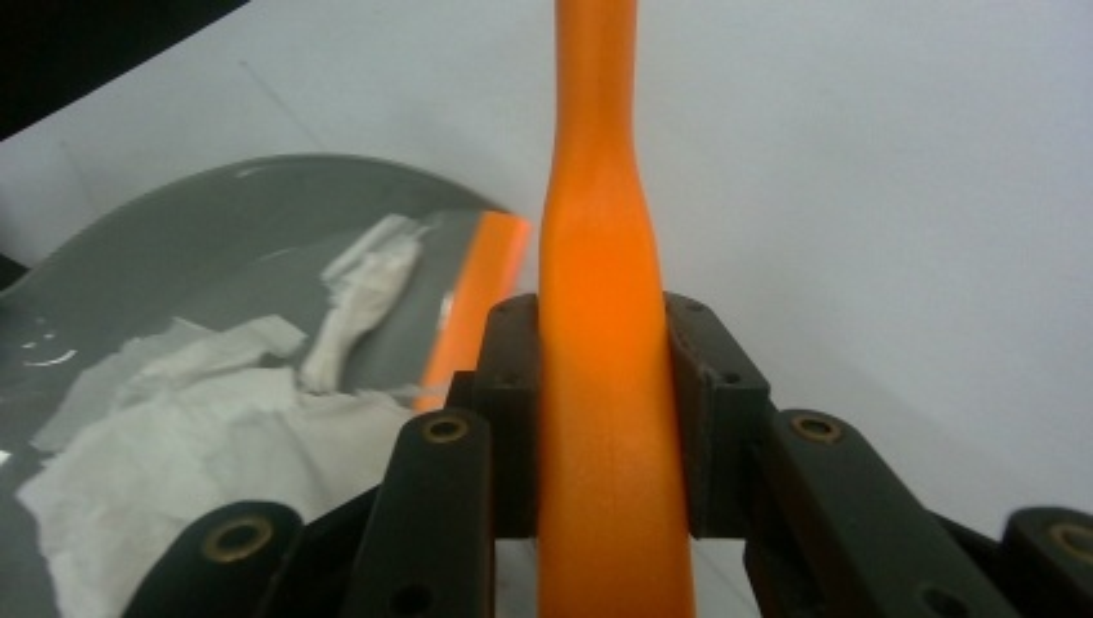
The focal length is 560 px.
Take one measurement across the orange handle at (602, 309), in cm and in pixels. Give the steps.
Physical size ~ 2.0 cm
Edge pixels: (542, 309), (663, 309)
Size in pixels = 663 - 542 = 121 px
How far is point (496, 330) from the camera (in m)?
0.09
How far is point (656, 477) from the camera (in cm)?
8.0
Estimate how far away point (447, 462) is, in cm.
6.5
